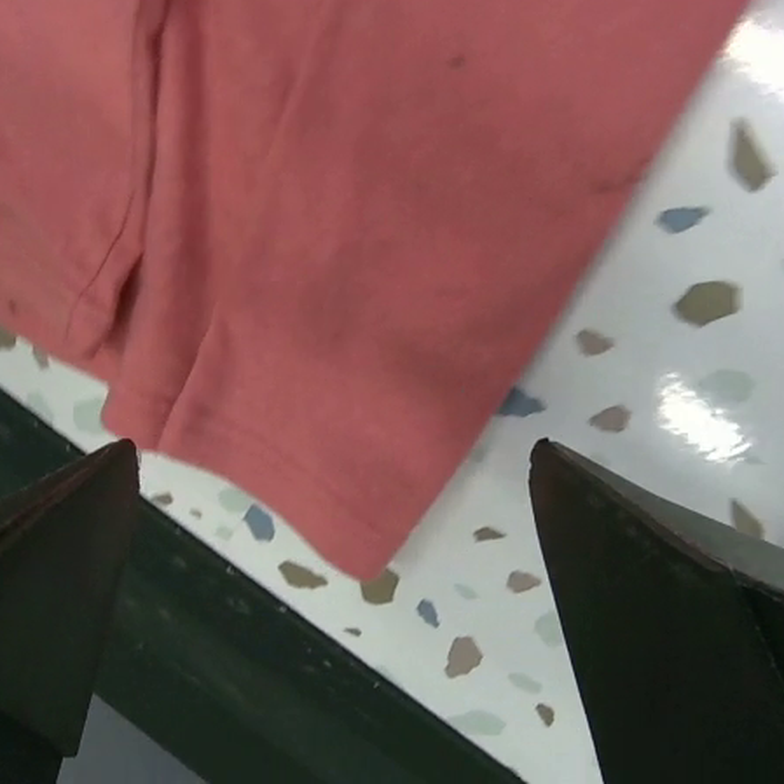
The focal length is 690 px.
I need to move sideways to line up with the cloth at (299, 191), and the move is 1 cm left.
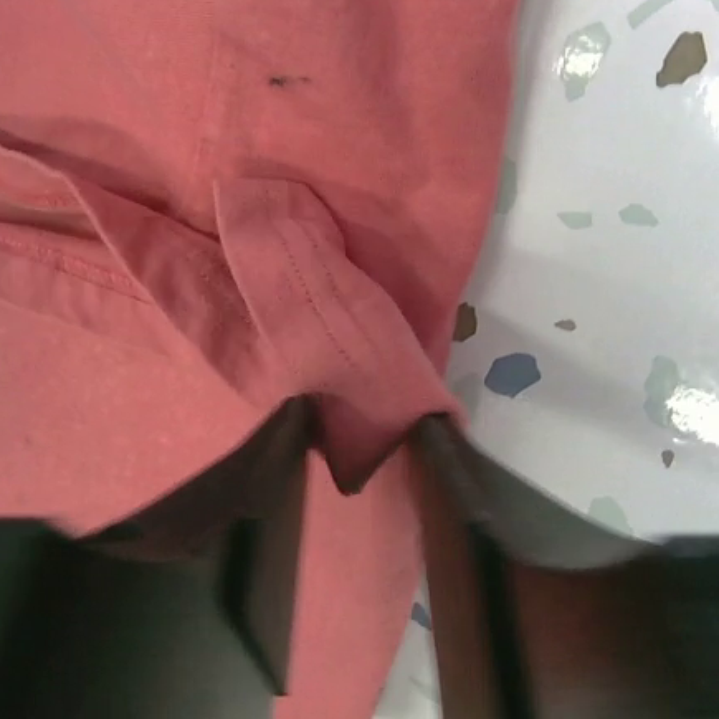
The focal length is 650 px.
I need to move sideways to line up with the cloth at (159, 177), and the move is 6 cm left.
